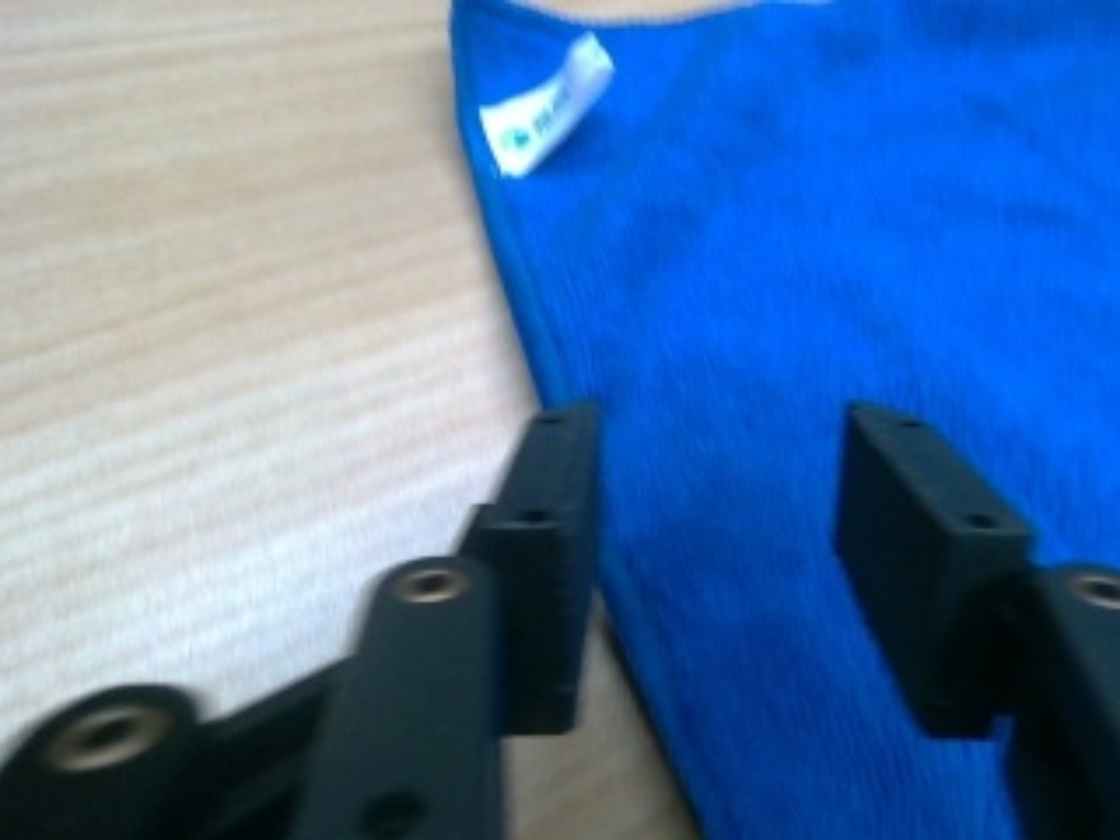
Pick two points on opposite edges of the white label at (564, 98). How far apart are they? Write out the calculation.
True span: about 3.4 cm
Endpoints: (492, 149), (613, 64)
Span in pixels = sqrt((613 - 492)^2 + (149 - 64)^2) = 148 px
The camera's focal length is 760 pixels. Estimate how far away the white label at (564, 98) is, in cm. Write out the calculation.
Distance = focal length * true span / span in pixels = 760 * 3.4 / 148 = 17.5 cm
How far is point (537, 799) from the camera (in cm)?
11.2
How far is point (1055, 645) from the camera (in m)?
0.06
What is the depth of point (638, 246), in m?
0.16
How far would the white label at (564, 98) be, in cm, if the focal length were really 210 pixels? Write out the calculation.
Distance = focal length * true span / span in pixels = 210 * 3.4 / 148 = 4.8 cm
